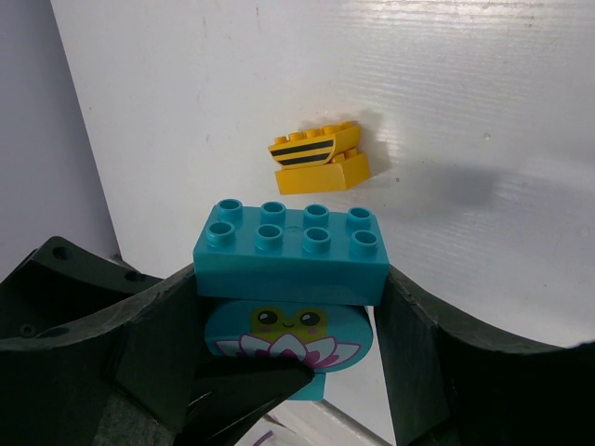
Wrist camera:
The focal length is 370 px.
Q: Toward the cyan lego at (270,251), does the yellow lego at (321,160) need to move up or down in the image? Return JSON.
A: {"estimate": "down"}
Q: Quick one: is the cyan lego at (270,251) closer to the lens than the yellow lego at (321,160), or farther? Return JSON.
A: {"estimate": "closer"}
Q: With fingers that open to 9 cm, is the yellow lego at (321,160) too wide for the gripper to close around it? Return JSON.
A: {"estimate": false}
